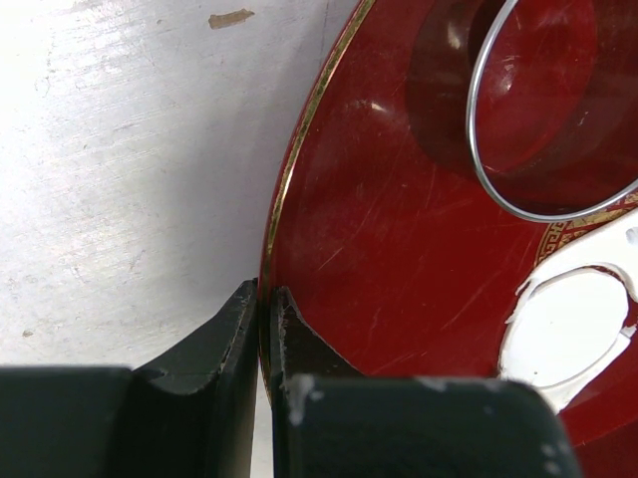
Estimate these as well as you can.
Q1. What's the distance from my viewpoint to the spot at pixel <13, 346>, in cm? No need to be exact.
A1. The depth of the spot at pixel <13, 346> is 14 centimeters.

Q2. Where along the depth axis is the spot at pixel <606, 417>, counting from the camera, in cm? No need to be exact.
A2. Along the camera's viewing axis, the spot at pixel <606, 417> is 24 centimeters out.

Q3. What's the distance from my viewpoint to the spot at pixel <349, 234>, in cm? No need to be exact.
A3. The distance from the camera to the spot at pixel <349, 234> is 14 centimeters.

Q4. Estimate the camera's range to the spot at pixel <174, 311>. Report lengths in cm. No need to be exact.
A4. In this image, the depth of the spot at pixel <174, 311> is roughly 15 centimeters.

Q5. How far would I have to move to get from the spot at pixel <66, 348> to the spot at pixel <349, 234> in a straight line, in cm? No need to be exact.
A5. The spot at pixel <349, 234> lies at a distance from the spot at pixel <66, 348> of about 11 centimeters.

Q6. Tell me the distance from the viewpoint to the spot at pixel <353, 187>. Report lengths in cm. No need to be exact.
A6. The estimated depth of the spot at pixel <353, 187> from the camera is 13 centimeters.

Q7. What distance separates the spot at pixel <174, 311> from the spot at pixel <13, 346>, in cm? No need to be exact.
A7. distance from the spot at pixel <174, 311> to the spot at pixel <13, 346> is roughly 6 centimeters

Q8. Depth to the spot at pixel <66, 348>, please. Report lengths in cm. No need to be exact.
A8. Measured from the camera, the spot at pixel <66, 348> is 15 centimeters away.

